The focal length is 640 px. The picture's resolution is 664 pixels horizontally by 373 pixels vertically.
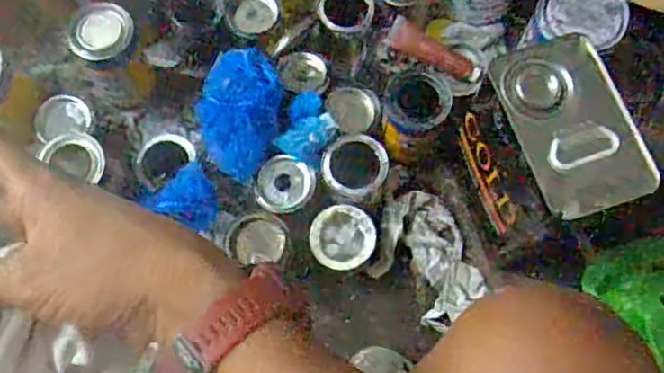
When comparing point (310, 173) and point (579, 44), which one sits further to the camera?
point (310, 173)

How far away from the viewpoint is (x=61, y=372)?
31.0 centimetres

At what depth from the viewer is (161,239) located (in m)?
0.300

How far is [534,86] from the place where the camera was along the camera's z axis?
0.597m

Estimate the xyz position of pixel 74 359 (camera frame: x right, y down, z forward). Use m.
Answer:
(-0.126, 0.085, 0.311)

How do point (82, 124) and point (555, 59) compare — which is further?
point (82, 124)

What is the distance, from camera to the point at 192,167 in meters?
0.719

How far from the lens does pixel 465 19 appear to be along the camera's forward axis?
31.71 inches

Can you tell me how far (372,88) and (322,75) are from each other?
0.064 meters

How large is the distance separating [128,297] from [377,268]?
1.657 ft

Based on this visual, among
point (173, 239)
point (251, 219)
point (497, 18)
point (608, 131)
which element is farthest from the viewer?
point (497, 18)

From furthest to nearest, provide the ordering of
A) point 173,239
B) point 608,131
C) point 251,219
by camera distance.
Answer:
point 251,219 > point 608,131 > point 173,239

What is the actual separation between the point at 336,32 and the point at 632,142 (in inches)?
15.36

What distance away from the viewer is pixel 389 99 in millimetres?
763

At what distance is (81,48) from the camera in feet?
2.338

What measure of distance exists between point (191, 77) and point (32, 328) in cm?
57.3

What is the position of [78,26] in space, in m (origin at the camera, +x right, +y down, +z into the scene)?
(-0.284, -0.180, 0.714)

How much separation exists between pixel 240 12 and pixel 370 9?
0.164 metres

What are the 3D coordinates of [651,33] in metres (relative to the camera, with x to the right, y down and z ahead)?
(0.372, -0.178, 0.738)

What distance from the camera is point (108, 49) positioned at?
0.719m

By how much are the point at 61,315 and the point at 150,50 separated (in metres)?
0.605

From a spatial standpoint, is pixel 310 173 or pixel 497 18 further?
pixel 497 18

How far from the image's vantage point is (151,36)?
830 mm
